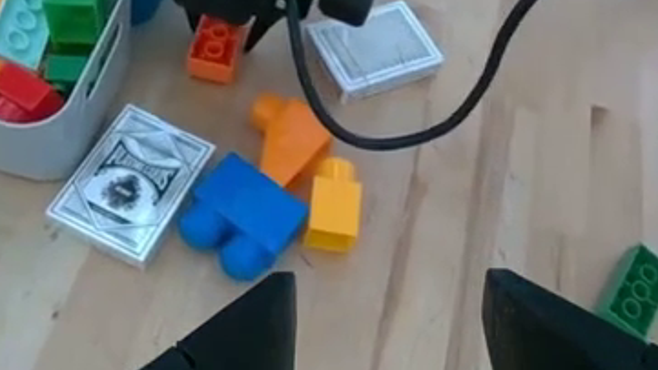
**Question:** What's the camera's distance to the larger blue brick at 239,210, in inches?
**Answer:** 14.1 inches

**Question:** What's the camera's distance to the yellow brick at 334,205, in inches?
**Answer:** 14.7 inches

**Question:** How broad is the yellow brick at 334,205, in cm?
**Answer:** 3.2 centimetres

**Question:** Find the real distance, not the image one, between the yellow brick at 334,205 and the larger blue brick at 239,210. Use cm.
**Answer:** 6.0 centimetres

